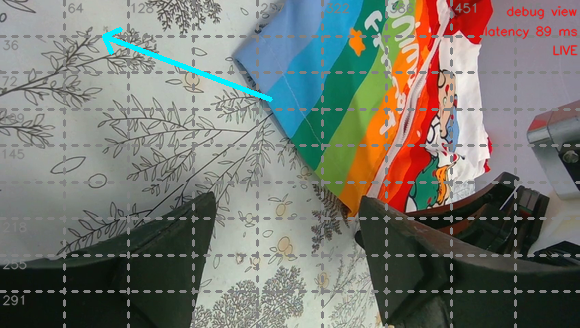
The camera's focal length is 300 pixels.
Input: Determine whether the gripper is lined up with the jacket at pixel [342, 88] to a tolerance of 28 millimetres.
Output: no
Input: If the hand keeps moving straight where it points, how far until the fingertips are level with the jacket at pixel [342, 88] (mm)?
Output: 112 millimetres
